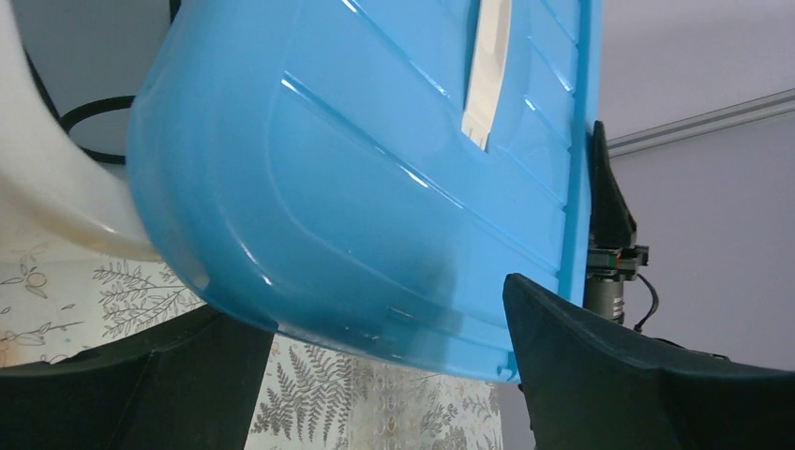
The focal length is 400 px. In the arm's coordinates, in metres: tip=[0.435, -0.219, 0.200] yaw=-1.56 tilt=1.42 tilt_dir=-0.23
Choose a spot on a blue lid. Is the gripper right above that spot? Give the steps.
Blue lid: pixel (337, 219)
Spot straight below the gripper: (393, 279)
Gap right in the image ≈ -0.039 m
Gap up in the image ≈ 0.007 m
Image right, in the arm's axes = (cos(yaw), sin(yaw)) = (cos(-1.56), sin(-1.56)) = (0.011, -1.000)
Image up, in the arm's axes = (-sin(yaw), cos(yaw)) = (1.000, 0.011)
Move = gap right × image right + gap up × image up = -0.039 × (0.011, -1.000) + 0.007 × (1.000, 0.011) = (0.007, 0.039) m
New position = tip + move = (0.435, -0.219) + (0.007, 0.039) = (0.442, -0.180) m
Length of the move = √(0.007² + 0.039²) = 0.040 m
Lined up (within 0.02 m)? 0.040 ≥ 0.02, so no
